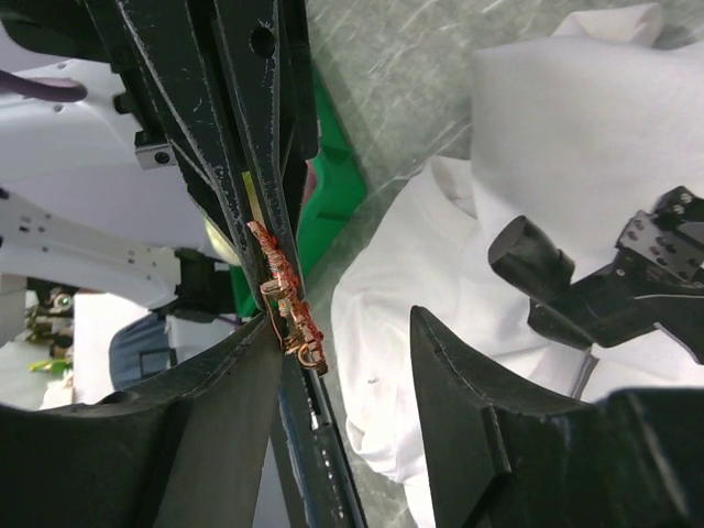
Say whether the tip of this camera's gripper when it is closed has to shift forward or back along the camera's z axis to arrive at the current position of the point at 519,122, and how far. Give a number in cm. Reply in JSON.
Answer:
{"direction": "forward", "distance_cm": 2.8}

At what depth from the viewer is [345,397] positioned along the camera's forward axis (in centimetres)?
40.0

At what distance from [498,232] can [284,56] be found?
0.13m

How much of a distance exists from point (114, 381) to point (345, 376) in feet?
4.51

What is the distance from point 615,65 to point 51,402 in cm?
286.3

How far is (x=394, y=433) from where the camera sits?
0.35m

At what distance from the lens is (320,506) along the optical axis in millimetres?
469

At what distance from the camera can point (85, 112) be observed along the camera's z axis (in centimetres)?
25.7

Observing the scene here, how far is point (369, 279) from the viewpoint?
1.360 ft

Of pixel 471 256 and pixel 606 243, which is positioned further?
pixel 471 256

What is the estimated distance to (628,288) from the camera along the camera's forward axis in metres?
0.18

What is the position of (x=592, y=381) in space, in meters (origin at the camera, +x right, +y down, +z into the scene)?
(0.127, 0.066, 0.235)

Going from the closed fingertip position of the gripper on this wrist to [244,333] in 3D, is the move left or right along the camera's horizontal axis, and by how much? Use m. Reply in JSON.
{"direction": "left", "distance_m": 0.025}

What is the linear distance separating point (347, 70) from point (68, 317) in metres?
2.77

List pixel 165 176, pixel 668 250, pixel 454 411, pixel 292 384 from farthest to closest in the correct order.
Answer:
pixel 165 176 → pixel 292 384 → pixel 668 250 → pixel 454 411

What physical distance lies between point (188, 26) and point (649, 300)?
0.661 feet

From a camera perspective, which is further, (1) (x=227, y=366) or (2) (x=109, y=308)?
(2) (x=109, y=308)

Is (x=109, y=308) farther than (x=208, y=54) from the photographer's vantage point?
Yes

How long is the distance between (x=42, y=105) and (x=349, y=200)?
0.26 m

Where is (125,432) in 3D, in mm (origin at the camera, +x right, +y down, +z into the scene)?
(-28, 20, 51)

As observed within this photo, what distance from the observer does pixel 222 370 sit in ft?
0.29

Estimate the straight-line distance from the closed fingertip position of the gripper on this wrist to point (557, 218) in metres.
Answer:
0.11

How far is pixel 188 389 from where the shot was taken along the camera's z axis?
3.09 inches

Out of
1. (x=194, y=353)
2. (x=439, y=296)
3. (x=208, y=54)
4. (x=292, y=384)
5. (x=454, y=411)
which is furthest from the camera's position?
(x=194, y=353)

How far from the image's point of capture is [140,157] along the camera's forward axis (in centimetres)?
18.1

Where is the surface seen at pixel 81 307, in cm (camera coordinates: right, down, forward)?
(-154.3, 25.3, 237.2)

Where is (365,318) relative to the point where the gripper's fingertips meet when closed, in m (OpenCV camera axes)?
(0.010, 0.036, 0.265)
